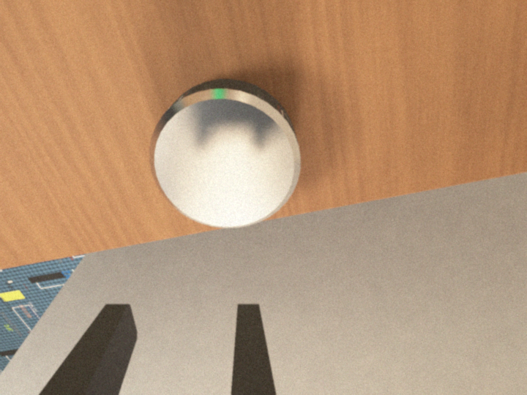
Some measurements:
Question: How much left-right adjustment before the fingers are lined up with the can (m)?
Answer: 0.008m to the right

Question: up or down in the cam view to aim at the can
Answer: Up

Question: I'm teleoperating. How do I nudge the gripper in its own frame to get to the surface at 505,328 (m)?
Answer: 0.316m to the right, then 0.239m down, then 0.183m forward

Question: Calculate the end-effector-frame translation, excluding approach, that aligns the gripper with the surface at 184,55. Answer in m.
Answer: 0.016m to the left, then 0.070m up

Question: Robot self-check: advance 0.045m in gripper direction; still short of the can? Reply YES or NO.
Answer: YES

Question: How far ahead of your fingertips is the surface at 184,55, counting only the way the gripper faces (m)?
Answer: Roughly 0.125m

